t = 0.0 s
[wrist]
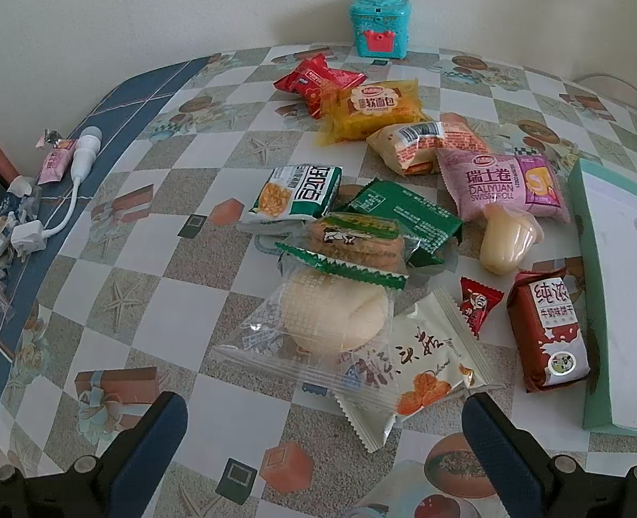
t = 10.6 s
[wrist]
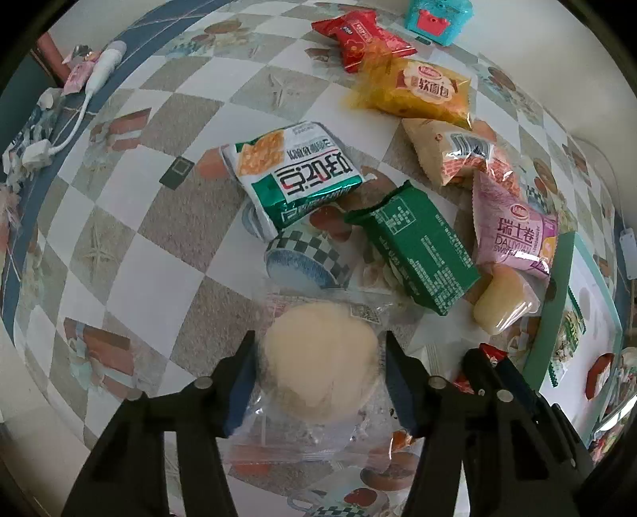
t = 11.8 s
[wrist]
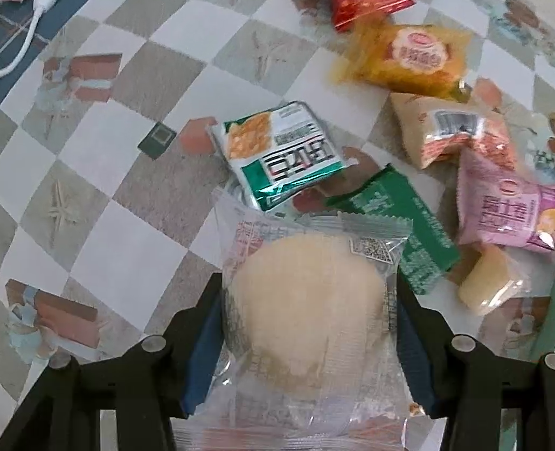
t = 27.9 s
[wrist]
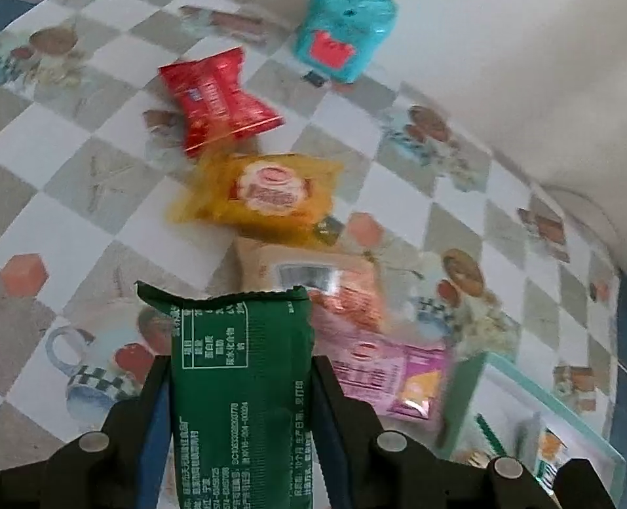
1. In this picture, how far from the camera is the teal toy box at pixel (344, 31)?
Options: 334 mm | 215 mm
334 mm
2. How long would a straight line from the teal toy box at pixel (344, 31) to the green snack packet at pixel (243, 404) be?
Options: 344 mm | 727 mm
344 mm
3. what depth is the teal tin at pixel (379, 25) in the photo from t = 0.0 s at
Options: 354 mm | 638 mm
354 mm
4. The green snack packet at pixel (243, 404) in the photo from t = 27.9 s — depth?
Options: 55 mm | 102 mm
102 mm
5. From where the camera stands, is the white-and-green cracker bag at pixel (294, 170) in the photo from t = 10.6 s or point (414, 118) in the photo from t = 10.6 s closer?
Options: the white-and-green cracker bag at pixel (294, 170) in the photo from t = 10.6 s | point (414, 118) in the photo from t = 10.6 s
the white-and-green cracker bag at pixel (294, 170) in the photo from t = 10.6 s
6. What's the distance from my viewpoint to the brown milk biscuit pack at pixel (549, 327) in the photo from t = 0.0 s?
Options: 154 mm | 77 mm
154 mm
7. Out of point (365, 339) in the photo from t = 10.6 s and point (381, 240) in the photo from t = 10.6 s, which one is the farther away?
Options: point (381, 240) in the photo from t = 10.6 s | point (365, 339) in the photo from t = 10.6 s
point (381, 240) in the photo from t = 10.6 s
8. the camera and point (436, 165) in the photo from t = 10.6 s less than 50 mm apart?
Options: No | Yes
No
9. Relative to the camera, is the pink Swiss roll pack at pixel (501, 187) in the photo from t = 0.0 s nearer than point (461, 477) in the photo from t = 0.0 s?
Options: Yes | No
No
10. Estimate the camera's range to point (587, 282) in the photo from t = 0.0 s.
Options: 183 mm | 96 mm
183 mm
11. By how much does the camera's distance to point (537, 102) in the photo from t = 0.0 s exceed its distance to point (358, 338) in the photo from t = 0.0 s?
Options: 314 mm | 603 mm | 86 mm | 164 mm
164 mm
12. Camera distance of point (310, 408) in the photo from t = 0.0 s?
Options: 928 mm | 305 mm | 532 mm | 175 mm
175 mm
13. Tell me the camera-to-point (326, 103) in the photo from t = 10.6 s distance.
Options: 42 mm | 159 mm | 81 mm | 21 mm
159 mm
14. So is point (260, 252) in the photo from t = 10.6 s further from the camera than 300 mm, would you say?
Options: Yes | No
No
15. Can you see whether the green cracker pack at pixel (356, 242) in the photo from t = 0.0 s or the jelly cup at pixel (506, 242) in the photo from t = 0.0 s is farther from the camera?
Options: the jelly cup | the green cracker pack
the jelly cup
